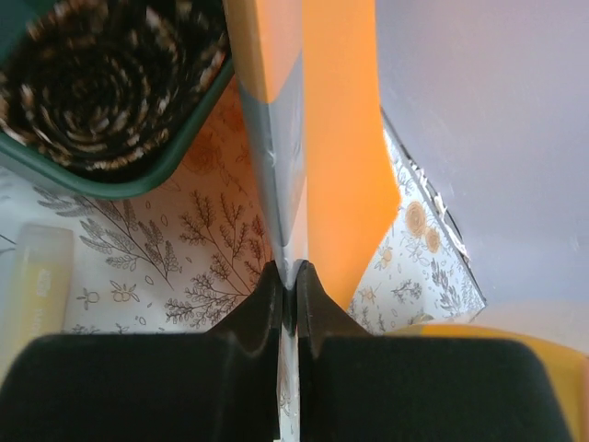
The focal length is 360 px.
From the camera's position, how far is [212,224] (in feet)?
0.791

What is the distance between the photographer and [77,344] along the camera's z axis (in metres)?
0.033

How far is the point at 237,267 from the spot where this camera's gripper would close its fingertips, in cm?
11.0

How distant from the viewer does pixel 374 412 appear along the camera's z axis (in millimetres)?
29

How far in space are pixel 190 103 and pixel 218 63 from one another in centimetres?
2.2

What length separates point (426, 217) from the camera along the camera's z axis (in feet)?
1.346

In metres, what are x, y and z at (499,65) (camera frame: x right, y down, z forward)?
(0.176, -0.137, 0.308)

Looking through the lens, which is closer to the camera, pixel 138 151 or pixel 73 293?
pixel 138 151

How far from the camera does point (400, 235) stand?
37.7 cm

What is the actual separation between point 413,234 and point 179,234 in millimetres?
260

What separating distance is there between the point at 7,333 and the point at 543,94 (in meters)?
0.406

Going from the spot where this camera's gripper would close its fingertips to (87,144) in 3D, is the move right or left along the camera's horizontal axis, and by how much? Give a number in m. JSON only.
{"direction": "left", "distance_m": 0.085}

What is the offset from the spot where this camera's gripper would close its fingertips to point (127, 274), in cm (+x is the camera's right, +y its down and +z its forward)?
(-9.4, 0.9, 5.6)

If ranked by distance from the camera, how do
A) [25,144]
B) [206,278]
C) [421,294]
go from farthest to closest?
[421,294], [206,278], [25,144]

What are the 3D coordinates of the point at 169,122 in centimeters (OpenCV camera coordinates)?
(-5.2, -4.2, 14.8)

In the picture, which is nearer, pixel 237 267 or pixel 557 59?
pixel 237 267

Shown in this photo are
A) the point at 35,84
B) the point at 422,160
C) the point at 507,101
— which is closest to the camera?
the point at 35,84

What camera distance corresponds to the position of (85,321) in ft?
0.625

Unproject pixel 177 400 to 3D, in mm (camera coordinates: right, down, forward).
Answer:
(-10, 15, 30)

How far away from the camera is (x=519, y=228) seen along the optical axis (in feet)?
1.400

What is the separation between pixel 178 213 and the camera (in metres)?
0.227

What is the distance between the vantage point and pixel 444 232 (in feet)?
1.455

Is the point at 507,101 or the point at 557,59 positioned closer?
the point at 557,59

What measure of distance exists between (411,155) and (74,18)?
36.5cm

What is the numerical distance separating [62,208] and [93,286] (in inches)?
1.75

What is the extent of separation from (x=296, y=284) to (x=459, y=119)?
12.79 inches

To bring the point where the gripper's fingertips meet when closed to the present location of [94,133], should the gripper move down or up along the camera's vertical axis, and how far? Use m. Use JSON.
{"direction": "up", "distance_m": 0.059}
